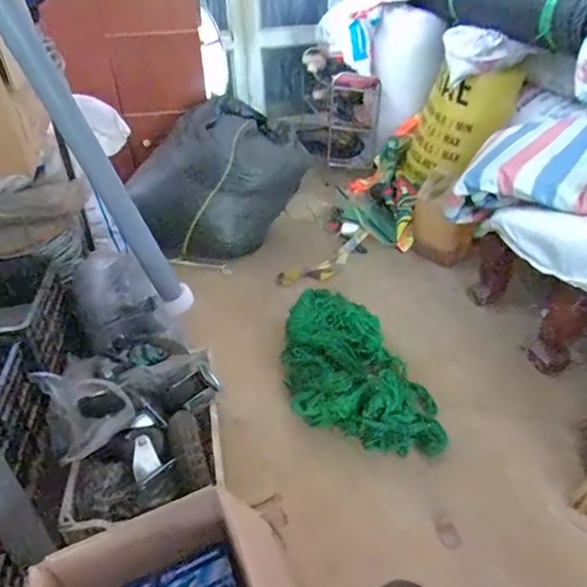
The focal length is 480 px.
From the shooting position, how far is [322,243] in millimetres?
2218

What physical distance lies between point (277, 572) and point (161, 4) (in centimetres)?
227.5

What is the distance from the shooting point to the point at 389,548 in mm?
1142

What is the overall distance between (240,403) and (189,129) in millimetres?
1172

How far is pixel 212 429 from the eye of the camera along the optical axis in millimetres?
1149

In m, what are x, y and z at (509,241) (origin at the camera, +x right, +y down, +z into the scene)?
(0.633, -0.154, 1.408)

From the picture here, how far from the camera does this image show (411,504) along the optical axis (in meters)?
1.184

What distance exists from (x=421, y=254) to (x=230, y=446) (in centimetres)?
111.4

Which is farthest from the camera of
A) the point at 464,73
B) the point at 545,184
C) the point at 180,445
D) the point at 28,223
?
the point at 464,73

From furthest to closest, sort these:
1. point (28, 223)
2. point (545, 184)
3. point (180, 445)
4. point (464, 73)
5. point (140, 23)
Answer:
point (140, 23), point (464, 73), point (28, 223), point (545, 184), point (180, 445)

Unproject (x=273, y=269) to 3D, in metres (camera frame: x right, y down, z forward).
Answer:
(-0.088, -0.105, 2.123)

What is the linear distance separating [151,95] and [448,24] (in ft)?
4.672

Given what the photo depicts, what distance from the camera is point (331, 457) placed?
48.80 inches

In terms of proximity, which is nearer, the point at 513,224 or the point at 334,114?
the point at 513,224

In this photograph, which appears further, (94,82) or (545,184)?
(94,82)

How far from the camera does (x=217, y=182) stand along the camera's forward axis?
76.21 inches

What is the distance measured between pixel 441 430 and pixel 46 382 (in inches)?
39.11

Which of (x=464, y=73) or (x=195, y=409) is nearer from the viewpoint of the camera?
(x=195, y=409)

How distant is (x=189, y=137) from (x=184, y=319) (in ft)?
2.482

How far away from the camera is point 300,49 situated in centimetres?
259.8

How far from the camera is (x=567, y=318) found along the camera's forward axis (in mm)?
1490

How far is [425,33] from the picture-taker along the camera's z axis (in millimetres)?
2335

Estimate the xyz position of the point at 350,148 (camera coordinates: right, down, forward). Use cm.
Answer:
(29.2, -74.2, 245.7)
